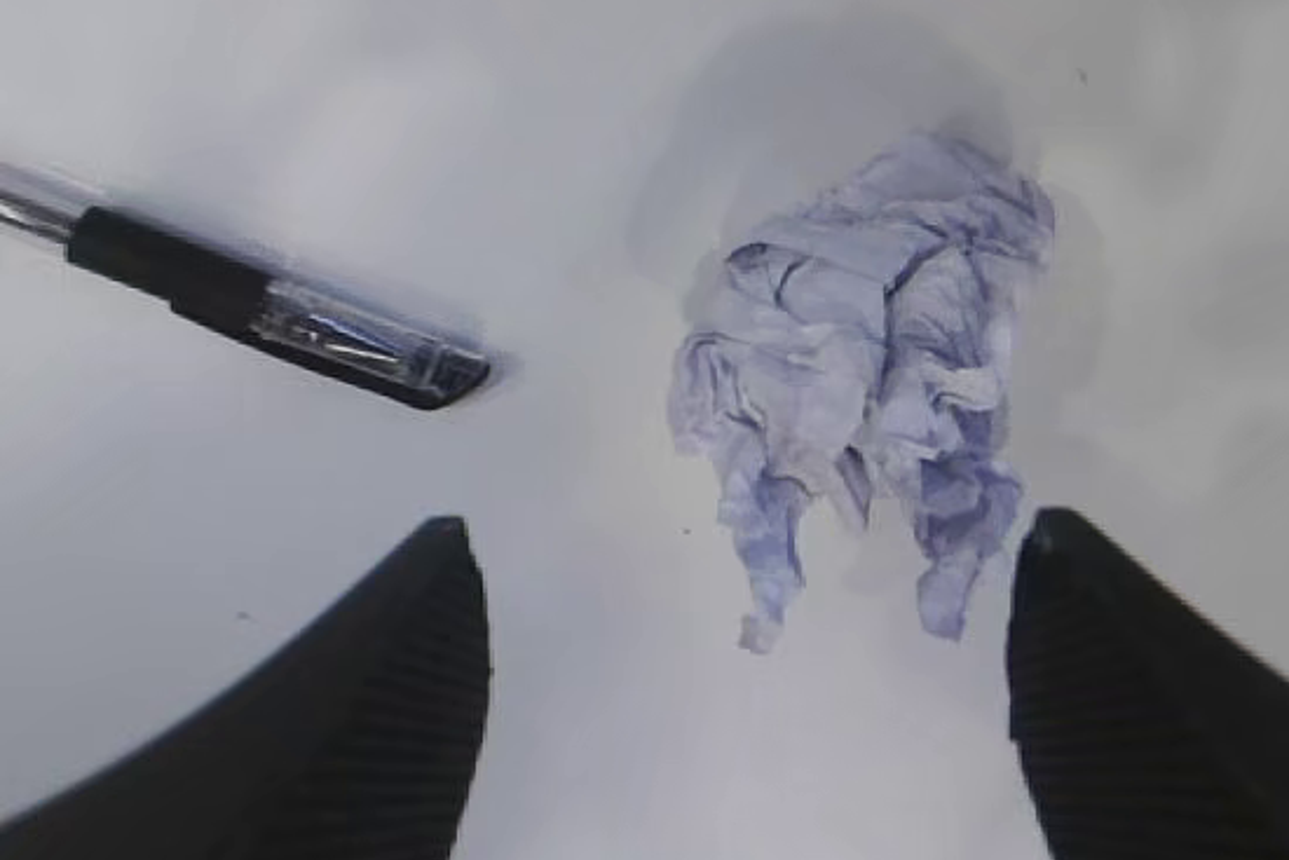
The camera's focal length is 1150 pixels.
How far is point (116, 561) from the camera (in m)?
0.205
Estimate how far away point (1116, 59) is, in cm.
20.9
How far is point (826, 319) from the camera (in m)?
0.175
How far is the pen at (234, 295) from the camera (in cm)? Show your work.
Real size ≈ 1.2 cm
Edge pixels: (220, 333), (247, 263)
Size in the image = √((247 − 220)² + (333 − 263)²) = 75 px
Depth = focal length × real size / size in the image = 1150 × 1.2 / 75 = 18.4 cm
